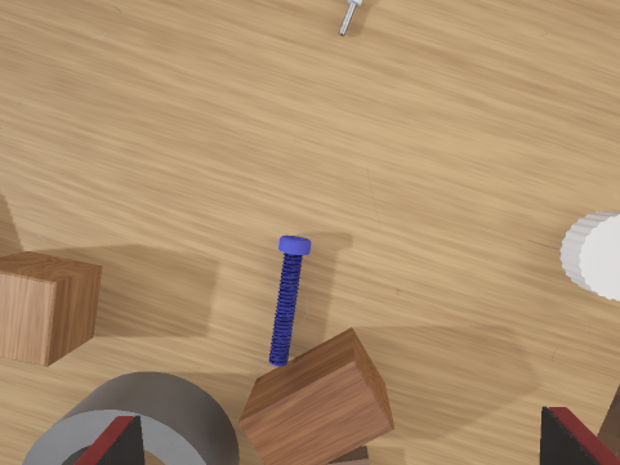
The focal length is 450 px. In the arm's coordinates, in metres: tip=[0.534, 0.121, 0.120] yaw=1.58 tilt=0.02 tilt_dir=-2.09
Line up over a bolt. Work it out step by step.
Bolt: pixel (288, 296)
Going straight down, the gripper lands at: (340, 279)
Offset right in the image ~ -0.030 m
Offset up in the image ~ -0.007 m
Image right, in the arm's axes = (cos(yaw), sin(yaw)) = (cos(1.58), sin(1.58)) = (-0.009, 1.000)
Image up, in the arm's axes = (-sin(yaw), cos(yaw)) = (-1.000, -0.009)
Move = offset right * image right + offset up * image up = -0.030 * (-0.009, 1.000) + (-0.007) * (-1.000, -0.009) = (0.007, -0.030) m
New position = tip + move = (0.534, 0.121) + (0.007, -0.030) = (0.541, 0.091) m
Distance to move = sqrt(0.007**2 + (-0.030)**2) = 0.031 m
Lined up to begin with (within 0.02 m)? 0.031 >= 0.02, so no
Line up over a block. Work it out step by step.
Block: pixel (316, 408)
Going straight down, the gripper lands at: (340, 279)
Offset right in the image ~ -0.014 m
Offset up in the image ~ -0.056 m
Image right, in the arm's axes = (cos(yaw), sin(yaw)) = (cos(1.58), sin(1.58)) = (-0.009, 1.000)
Image up, in the arm's axes = (-sin(yaw), cos(yaw)) = (-1.000, -0.009)
Move = offset right * image right + offset up * image up = -0.014 * (-0.009, 1.000) + (-0.056) * (-1.000, -0.009) = (0.056, -0.013) m
New position = tip + move = (0.534, 0.121) + (0.056, -0.013) = (0.590, 0.108) m
Distance to move = sqrt(0.056**2 + (-0.013)**2) = 0.057 m
Lined up to begin with (within 0.02 m)? 0.057 >= 0.02, so no
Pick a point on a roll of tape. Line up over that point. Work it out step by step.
Roll of tape: pixel (170, 436)
Going straight down, the gripper lands at: (340, 279)
Offset right in the image ~ -0.092 m
Offset up in the image ~ -0.072 m
Image right, in the arm's axes = (cos(yaw), sin(yaw)) = (cos(1.58), sin(1.58)) = (-0.009, 1.000)
Image up, in the arm's axes = (-sin(yaw), cos(yaw)) = (-1.000, -0.009)
Move = offset right * image right + offset up * image up = -0.092 * (-0.009, 1.000) + (-0.072) * (-1.000, -0.009) = (0.073, -0.091) m
New position = tip + move = (0.534, 0.121) + (0.073, -0.091) = (0.607, 0.030) m
Distance to move = sqrt(0.073**2 + (-0.091)**2) = 0.117 m
Lined up to begin with (within 0.02 m)? 0.117 >= 0.02, so no
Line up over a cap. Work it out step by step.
Cap: pixel (615, 254)
Going straight down, the gripper lands at: (340, 279)
Offset right in the image ~ 0.150 m
Offset up in the image ~ 0.015 m
Image right, in the arm's axes = (cos(yaw), sin(yaw)) = (cos(1.58), sin(1.58)) = (-0.009, 1.000)
Image up, in the arm's axes = (-sin(yaw), cos(yaw)) = (-1.000, -0.009)
Move = offset right * image right + offset up * image up = 0.150 * (-0.009, 1.000) + 0.015 * (-1.000, -0.009) = (-0.016, 0.150) m
New position = tip + move = (0.534, 0.121) + (-0.016, 0.150) = (0.518, 0.271) m
Distance to move = sqrt((-0.016)**2 + 0.150**2) = 0.151 m
Lined up to begin with (within 0.02 m)? 0.151 >= 0.02, so no
